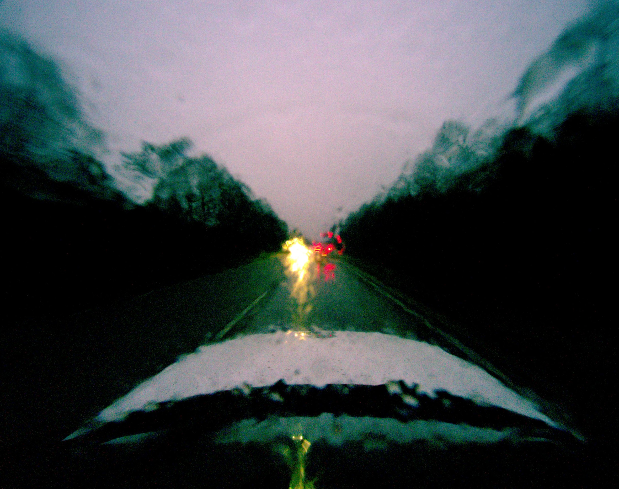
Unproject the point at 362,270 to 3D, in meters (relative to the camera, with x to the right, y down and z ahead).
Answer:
(2.83, 1.54, 13.37)

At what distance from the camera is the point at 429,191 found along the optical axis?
2159 centimetres

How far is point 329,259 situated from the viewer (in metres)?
22.8

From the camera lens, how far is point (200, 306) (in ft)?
19.5

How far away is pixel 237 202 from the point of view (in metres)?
32.5

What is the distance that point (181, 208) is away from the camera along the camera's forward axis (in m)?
18.1

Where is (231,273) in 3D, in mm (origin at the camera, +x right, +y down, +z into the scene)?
(-4491, 1610, 12640)

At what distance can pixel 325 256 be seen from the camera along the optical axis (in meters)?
22.8

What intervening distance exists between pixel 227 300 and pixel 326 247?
55.6 feet

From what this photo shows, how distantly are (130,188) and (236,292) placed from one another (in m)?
12.9

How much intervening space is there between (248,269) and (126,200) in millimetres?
8340

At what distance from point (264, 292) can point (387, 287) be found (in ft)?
14.3

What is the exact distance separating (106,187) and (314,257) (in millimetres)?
16172

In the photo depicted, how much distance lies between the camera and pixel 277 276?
445 inches

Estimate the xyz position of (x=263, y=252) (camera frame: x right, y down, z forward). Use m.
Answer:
(-8.57, 1.47, 39.06)

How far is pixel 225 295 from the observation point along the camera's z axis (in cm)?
704

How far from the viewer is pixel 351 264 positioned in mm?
17184

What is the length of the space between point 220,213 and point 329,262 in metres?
12.1
